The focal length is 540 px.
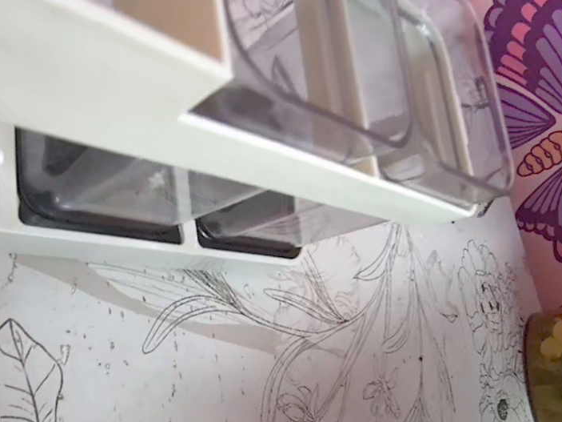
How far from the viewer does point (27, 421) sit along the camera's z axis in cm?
15.7

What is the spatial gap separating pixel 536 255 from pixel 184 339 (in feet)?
1.728

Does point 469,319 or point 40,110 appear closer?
point 40,110

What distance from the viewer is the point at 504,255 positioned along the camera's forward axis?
552mm

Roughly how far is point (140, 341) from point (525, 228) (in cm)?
54.7

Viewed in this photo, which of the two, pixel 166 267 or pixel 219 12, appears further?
pixel 166 267

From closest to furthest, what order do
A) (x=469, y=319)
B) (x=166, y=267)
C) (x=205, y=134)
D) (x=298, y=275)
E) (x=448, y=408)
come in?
(x=205, y=134), (x=166, y=267), (x=298, y=275), (x=448, y=408), (x=469, y=319)

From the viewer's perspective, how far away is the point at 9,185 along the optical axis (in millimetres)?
156

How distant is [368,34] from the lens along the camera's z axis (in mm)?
182

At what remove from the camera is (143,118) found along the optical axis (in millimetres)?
100

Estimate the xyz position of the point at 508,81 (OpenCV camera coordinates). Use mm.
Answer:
(236, -128, 655)

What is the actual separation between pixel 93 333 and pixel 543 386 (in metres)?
0.449

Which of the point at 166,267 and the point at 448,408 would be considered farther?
the point at 448,408

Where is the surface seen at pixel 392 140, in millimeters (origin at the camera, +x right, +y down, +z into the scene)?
(29, -18, 164)

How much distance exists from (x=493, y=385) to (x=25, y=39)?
0.460 m

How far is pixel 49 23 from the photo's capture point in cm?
7.3

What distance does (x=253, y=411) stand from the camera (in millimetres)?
239

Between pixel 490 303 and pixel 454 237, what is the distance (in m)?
0.070

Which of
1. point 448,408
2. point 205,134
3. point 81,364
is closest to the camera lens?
point 205,134

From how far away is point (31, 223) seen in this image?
6.25 inches

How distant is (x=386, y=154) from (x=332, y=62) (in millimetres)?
30

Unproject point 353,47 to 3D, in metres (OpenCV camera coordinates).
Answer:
(0.019, -0.044, 0.170)

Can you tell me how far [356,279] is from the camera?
33.7 centimetres
